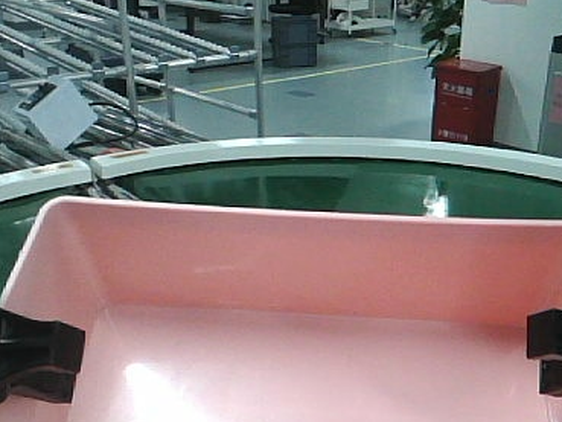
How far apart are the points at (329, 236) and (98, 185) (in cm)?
131.0
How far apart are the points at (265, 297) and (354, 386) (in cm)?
8.4
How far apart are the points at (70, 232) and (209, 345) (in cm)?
11.3
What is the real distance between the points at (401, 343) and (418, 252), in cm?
7.6
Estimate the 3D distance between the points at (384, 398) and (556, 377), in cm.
11.3
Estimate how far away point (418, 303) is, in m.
0.495
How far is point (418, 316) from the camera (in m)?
0.505
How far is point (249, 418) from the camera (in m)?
0.468
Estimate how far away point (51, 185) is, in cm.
156.7
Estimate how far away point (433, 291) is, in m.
0.483
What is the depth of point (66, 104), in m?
2.010
